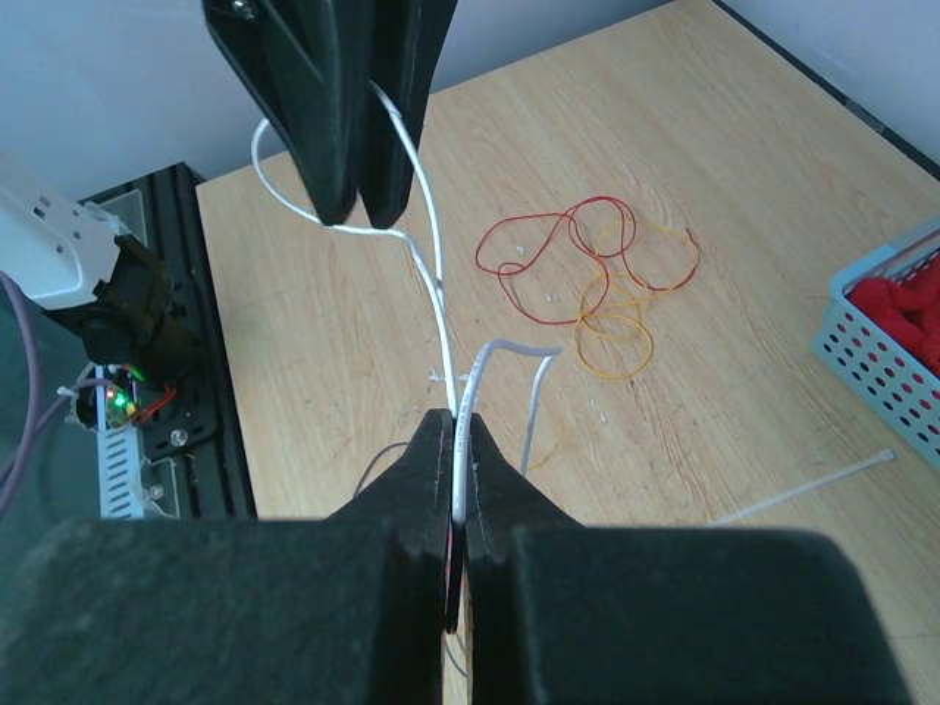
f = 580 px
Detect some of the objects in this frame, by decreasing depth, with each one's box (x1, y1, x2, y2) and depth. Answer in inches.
1. red cloth: [849, 257, 940, 376]; 17.7 in
2. light blue plastic basket: [812, 216, 940, 469]; 15.8 in

